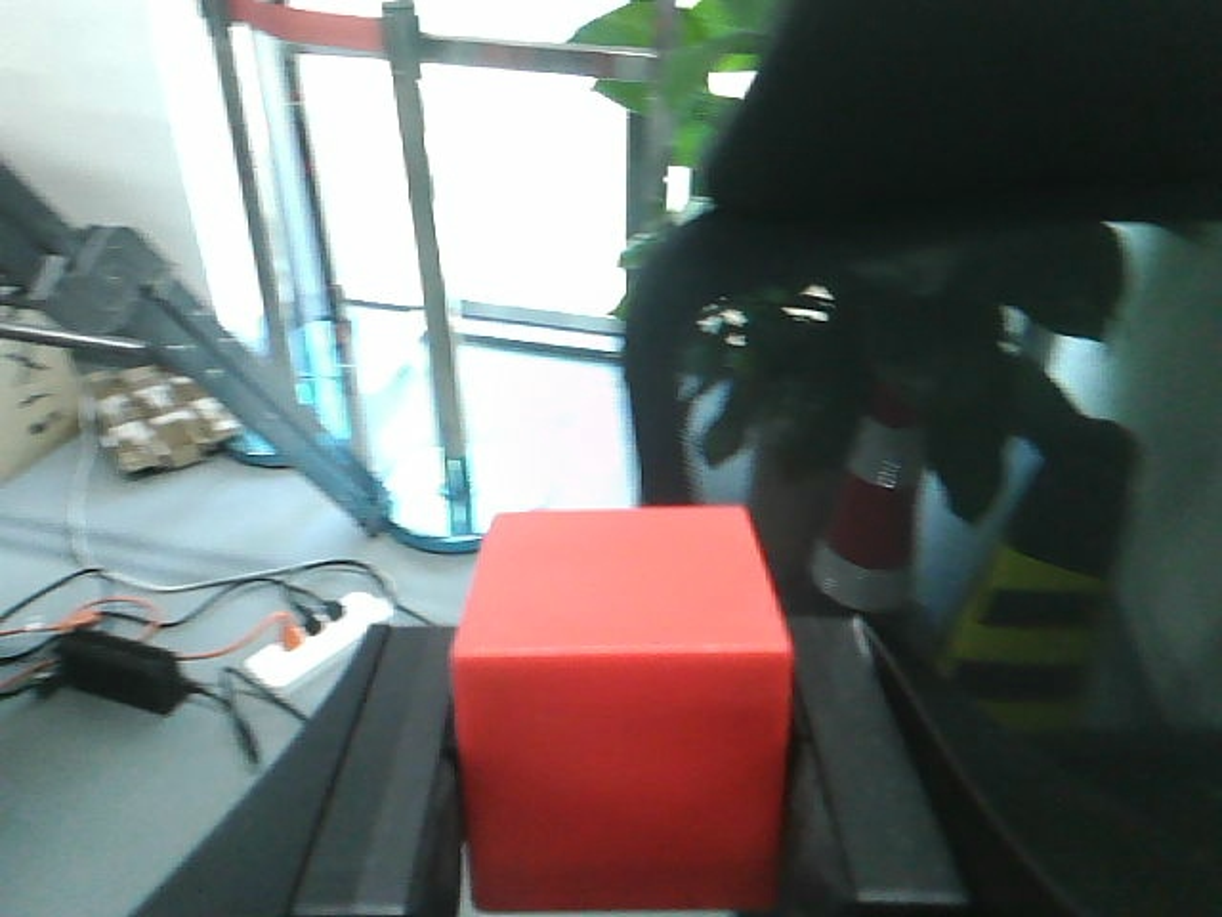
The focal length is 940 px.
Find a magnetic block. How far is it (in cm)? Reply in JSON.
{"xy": [621, 709], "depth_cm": 9.5}
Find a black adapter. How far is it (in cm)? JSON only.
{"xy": [121, 673], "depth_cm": 129.4}
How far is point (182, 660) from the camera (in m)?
1.345
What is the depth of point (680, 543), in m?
0.114
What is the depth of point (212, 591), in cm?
150.5
